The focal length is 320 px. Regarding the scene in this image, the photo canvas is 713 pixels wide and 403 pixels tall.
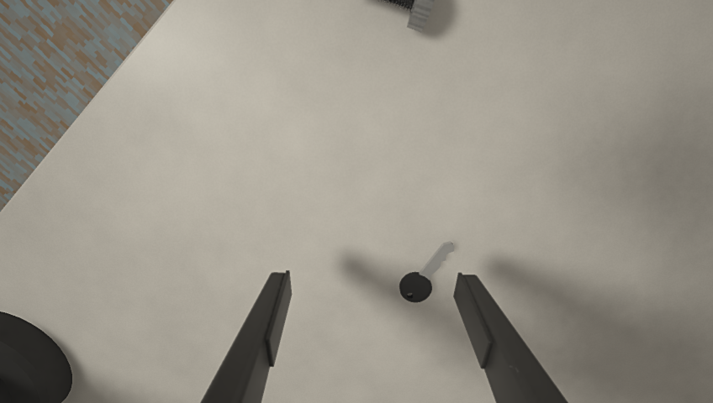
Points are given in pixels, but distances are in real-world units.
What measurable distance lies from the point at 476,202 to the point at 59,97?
1094 millimetres

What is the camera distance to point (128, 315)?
20.4 centimetres

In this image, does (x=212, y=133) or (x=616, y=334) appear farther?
(x=616, y=334)

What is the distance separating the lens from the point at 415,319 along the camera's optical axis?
198mm

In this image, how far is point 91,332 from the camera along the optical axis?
20.9 centimetres

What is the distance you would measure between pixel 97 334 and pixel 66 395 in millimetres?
64

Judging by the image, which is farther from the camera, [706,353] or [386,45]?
[706,353]

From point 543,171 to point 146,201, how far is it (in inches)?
8.55

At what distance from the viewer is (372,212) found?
17.7 centimetres

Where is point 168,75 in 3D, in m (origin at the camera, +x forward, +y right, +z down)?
(0.157, -0.093, -0.063)

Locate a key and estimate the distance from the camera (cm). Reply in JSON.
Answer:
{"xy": [422, 278], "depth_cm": 18.5}

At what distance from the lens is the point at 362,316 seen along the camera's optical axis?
19.9cm

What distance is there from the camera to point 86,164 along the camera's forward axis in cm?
17.3

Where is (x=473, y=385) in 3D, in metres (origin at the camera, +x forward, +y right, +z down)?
(0.214, 0.079, 0.124)

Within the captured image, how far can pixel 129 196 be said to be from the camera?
17.8 cm

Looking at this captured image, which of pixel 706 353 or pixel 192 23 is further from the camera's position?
pixel 706 353

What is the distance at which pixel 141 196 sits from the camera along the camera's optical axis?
0.583 feet

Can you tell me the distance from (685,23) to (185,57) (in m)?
0.23
